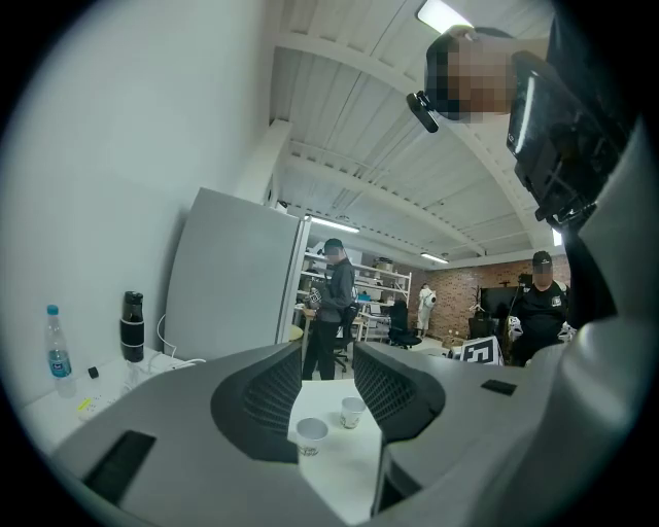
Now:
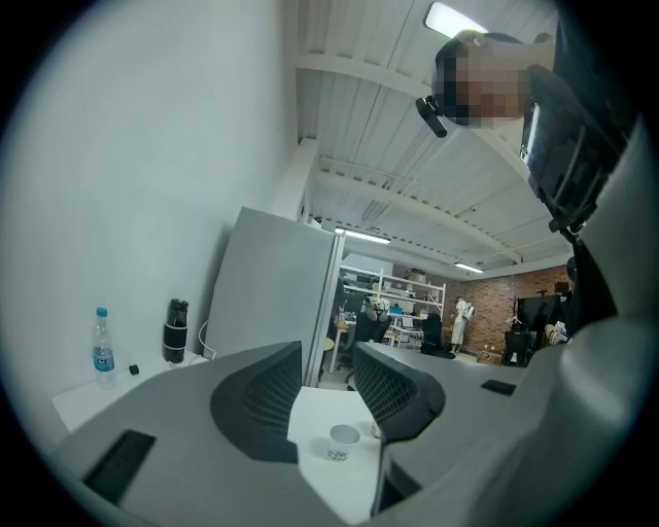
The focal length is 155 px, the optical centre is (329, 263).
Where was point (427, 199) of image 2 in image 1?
[397, 190]
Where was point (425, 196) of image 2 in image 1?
[396, 187]
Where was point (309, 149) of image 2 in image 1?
[280, 132]
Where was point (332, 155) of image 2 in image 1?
[304, 140]
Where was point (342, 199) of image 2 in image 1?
[312, 185]
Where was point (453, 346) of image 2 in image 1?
[419, 331]
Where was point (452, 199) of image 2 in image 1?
[421, 192]
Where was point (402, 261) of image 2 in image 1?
[369, 250]
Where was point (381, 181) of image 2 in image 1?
[353, 169]
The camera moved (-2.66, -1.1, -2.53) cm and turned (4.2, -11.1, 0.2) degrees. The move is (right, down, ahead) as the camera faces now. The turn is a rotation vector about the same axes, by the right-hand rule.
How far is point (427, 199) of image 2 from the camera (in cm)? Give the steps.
Match in image 1: (397, 190)
Lens distortion: too large to triangulate
Depth ≈ 224.4 cm
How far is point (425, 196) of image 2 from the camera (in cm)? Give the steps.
Match in image 1: (396, 187)
Lens distortion: too large to triangulate
Depth ≈ 219.7 cm
